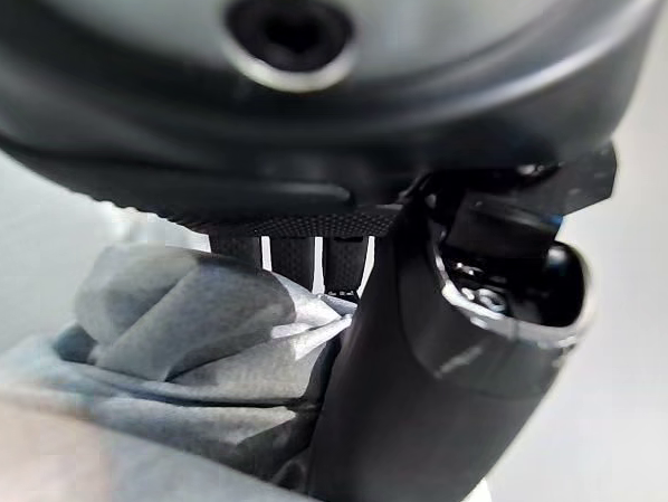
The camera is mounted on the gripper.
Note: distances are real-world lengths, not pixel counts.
1. Please compute the straight-line distance between point <407, 18> and point <369, 190>.
2.8 cm
2. Tell me the distance from the camera to point <161, 110>.
5.2 cm
3. need distance point <447, 446> to point <86, 135>
8.9 cm
4. I'd like the distance from the camera to point <25, 378>.
9.9 cm
5. Range to point <152, 500>?
7.6 cm
6. What's the camera's distance to point <447, 446>?
7.1 cm
7. Say the depth of point <369, 190>.
6.7 cm
